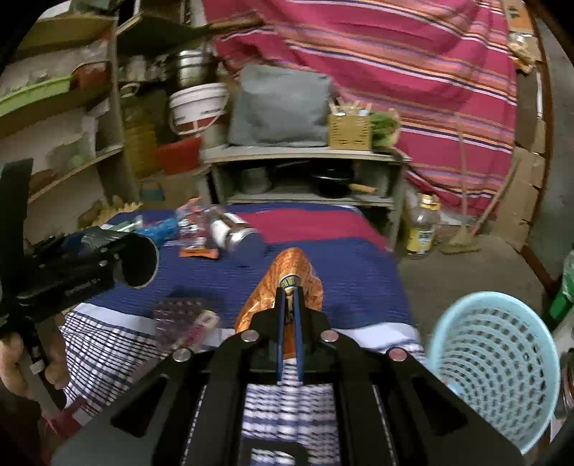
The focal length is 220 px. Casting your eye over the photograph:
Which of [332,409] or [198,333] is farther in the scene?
[198,333]

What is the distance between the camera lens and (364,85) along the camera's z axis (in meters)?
0.87

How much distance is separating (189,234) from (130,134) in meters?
0.80

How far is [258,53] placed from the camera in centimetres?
83.8

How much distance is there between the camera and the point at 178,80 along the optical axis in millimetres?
781

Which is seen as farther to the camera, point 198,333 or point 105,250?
point 198,333

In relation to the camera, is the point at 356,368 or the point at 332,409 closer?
the point at 356,368

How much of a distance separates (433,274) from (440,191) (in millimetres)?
520

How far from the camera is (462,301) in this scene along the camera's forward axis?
208 millimetres

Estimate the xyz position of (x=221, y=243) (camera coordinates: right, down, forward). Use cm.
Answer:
(-10.5, 1.2, 34.3)

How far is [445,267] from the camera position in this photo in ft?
3.15

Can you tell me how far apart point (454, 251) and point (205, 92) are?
156.8 centimetres

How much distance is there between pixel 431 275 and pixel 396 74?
104.4cm

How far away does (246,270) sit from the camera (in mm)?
332

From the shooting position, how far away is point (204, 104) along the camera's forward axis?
84.8 cm

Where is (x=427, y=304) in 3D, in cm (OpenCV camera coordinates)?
(61.5, 30.2, 80.2)

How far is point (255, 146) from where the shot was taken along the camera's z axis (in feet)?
3.07
